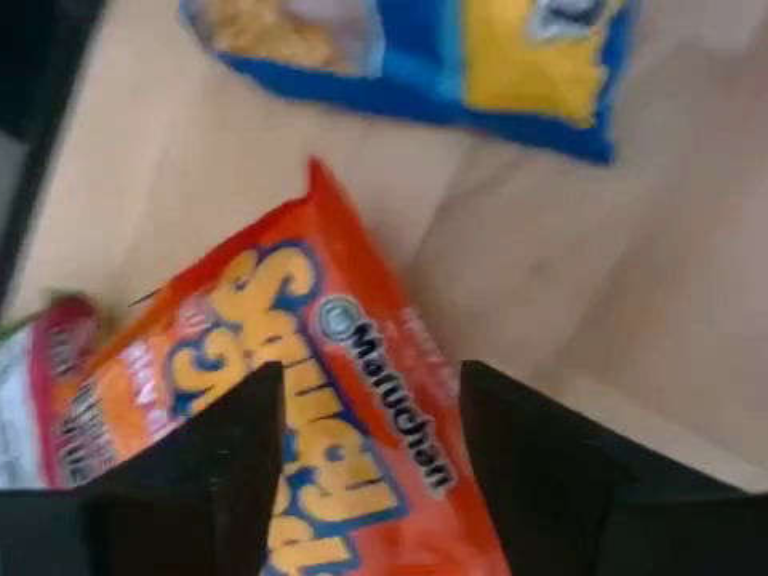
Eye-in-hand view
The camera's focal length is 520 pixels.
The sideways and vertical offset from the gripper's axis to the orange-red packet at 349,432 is 0.6 centimetres left and 1.3 centimetres down.
